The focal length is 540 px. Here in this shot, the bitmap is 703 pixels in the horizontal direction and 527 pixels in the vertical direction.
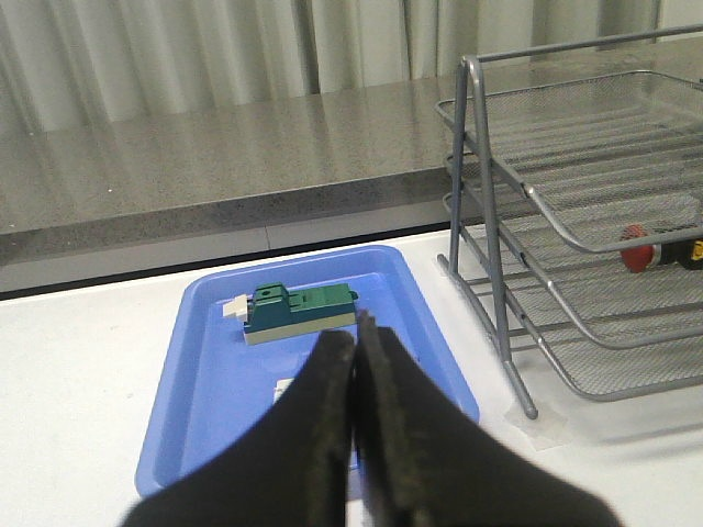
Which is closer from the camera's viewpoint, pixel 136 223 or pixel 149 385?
pixel 149 385

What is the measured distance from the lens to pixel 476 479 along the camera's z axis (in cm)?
6.4

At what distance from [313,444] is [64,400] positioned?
55.6cm

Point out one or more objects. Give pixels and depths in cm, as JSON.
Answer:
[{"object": "rack", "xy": [571, 165], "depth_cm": 51.8}, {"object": "tray", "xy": [210, 374], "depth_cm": 53.4}]

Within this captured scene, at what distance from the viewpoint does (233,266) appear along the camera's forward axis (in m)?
0.745

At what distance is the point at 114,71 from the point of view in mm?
1205

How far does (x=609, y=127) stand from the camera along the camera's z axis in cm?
59.2

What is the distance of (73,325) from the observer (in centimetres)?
65.8

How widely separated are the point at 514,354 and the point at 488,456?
47.4cm

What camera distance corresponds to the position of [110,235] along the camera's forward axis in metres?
0.714

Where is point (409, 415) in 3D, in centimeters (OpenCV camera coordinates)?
(0.8, 2.6, 7.9)

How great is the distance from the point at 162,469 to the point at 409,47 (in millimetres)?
1063

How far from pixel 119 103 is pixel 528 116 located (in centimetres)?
95.7

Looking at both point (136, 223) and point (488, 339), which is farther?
point (136, 223)

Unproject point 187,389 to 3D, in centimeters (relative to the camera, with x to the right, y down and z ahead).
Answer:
(-15.3, 14.0, 50.3)

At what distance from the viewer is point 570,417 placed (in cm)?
43.9

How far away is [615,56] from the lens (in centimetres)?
113.1
